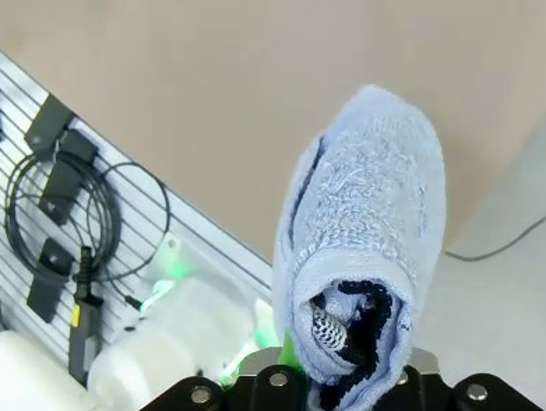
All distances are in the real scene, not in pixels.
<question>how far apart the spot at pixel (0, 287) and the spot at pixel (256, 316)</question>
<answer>They're about 52.9 centimetres apart.</answer>
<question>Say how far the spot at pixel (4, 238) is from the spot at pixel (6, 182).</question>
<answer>The distance is about 10.5 centimetres.</answer>
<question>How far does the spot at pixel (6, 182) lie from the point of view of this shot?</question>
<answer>Maybe 83.2 centimetres.</answer>
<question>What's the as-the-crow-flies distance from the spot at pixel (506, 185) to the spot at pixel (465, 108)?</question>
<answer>Around 96.0 centimetres, point to point.</answer>
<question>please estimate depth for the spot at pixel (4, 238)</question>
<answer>Around 85.4 centimetres.</answer>
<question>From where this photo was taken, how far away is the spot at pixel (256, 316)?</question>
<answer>Depth: 70.7 centimetres.</answer>
